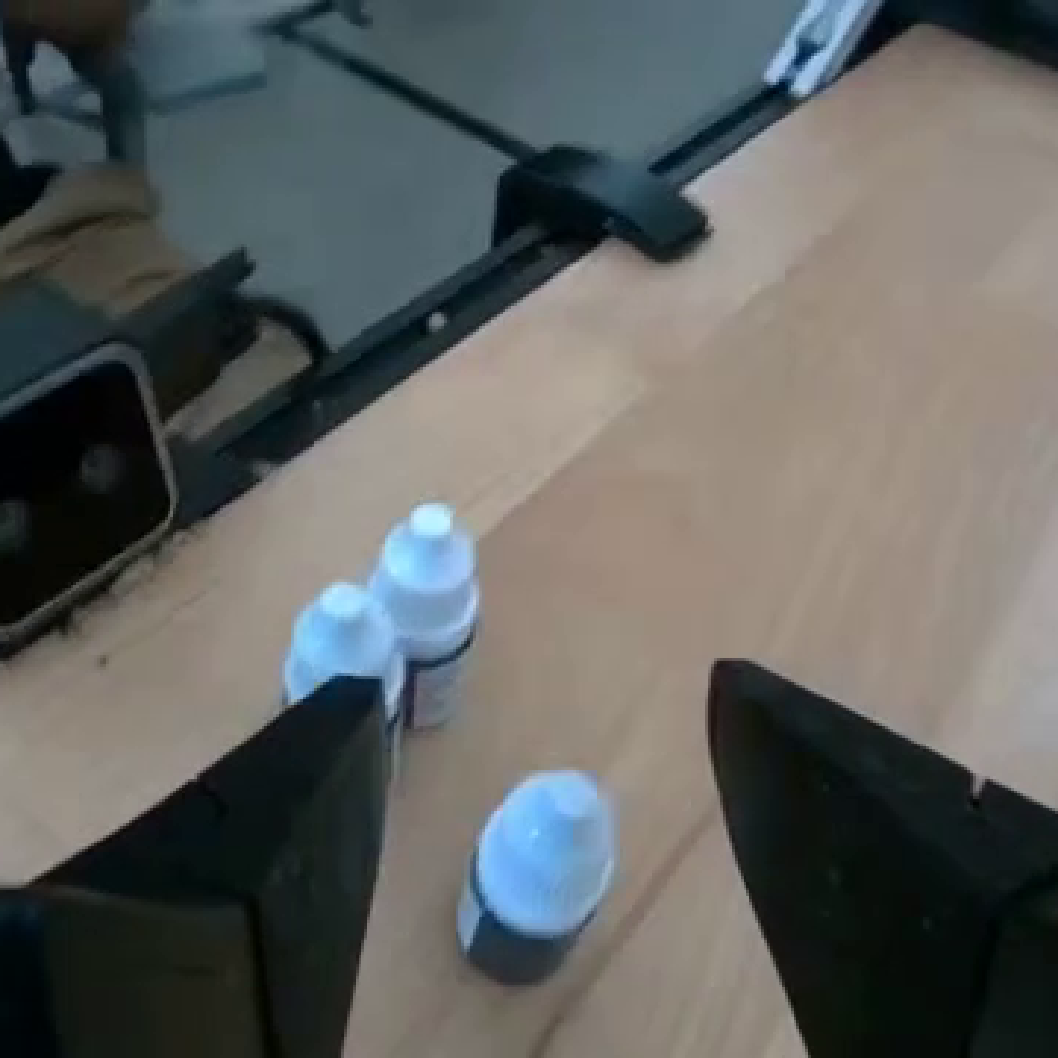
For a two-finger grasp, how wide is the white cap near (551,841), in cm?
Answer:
1.8
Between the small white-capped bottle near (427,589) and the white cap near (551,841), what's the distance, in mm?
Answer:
41
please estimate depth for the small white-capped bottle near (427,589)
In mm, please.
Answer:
141
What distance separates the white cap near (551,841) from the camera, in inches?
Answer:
4.6
